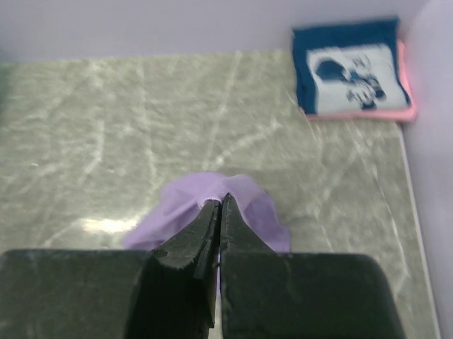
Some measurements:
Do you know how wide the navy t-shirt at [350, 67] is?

About 21.5 cm.

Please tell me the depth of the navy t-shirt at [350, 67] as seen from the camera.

55.7 cm from the camera.

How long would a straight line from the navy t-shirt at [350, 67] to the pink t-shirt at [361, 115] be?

My estimate is 9.9 cm.

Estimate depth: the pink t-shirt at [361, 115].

Roughly 56.2 cm from the viewpoint.

